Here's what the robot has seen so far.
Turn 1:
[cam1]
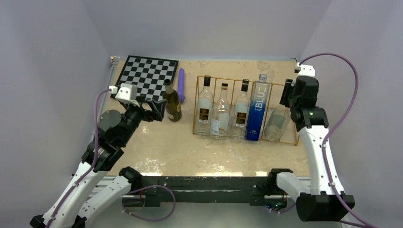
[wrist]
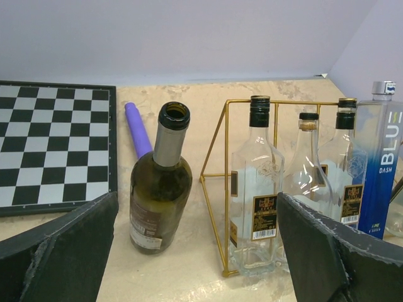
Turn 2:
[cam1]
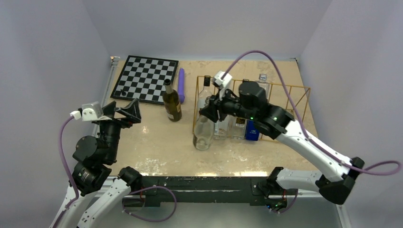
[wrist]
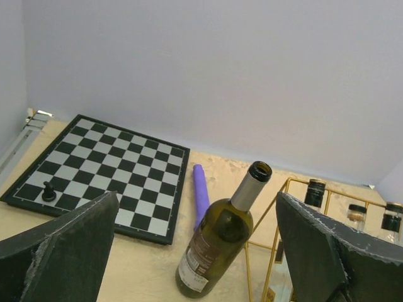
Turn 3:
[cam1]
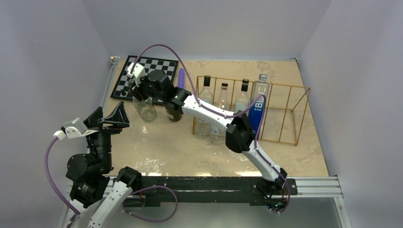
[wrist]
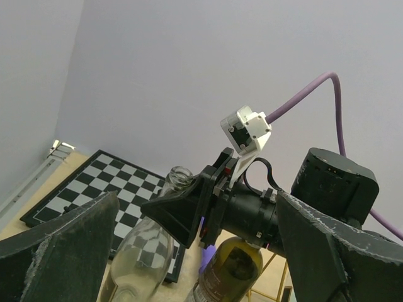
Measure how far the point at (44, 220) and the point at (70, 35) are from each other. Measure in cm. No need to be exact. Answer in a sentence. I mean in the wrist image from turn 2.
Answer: The real-world distance between the point at (44, 220) and the point at (70, 35) is approximately 41 cm.
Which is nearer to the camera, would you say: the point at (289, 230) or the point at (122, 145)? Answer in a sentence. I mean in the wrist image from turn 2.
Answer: Comparing the point at (289, 230) with the point at (122, 145), the nearer to the camera is the point at (289, 230).
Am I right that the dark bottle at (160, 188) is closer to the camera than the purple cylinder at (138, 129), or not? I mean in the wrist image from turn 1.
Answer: Yes.
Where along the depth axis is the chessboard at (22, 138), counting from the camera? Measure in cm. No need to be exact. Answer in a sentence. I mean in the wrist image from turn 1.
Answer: The chessboard at (22, 138) has a depth from the camera of 50 cm.
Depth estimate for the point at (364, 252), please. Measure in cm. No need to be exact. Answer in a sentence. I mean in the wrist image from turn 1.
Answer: The image puts the point at (364, 252) at a depth of 7 cm.
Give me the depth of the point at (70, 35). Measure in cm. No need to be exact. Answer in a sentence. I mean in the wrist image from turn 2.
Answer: The point at (70, 35) sits 63 cm from the camera.
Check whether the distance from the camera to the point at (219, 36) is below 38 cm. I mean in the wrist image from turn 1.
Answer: No.
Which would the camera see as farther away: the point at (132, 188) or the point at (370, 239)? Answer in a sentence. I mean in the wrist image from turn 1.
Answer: Comparing the point at (132, 188) with the point at (370, 239), the object at greater depth is the point at (132, 188).
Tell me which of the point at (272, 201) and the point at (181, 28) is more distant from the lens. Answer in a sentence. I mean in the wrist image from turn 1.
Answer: Of the point at (272, 201) and the point at (181, 28), the one with the larger depth is the point at (181, 28).
